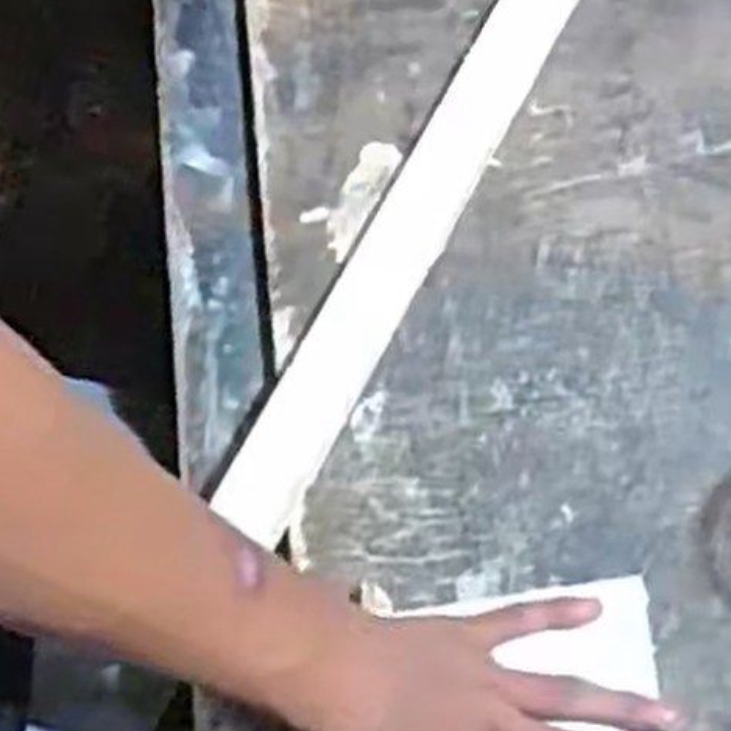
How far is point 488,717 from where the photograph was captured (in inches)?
21.82

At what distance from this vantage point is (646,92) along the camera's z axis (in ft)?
2.044

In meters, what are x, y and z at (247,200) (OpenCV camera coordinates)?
(-0.063, -0.089, 0.663)

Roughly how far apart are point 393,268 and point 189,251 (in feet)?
0.371

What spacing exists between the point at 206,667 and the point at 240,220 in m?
0.293

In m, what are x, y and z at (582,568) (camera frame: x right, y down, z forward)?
(0.105, 0.097, 0.597)

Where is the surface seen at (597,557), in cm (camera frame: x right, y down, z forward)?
(11.3, 9.2, 59.8)

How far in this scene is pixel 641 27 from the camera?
629mm

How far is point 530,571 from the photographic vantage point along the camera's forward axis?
23.67 inches

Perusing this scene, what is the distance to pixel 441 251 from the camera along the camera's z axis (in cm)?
62.7

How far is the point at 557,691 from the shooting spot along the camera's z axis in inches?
22.25

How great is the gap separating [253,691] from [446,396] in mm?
212

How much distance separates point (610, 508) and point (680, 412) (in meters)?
0.058

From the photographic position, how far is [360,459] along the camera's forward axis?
2.030 ft

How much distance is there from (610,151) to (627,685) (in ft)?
0.852

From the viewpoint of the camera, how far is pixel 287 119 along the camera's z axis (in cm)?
65.1

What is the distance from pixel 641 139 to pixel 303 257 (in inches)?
7.35

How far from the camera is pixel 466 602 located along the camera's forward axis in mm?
597
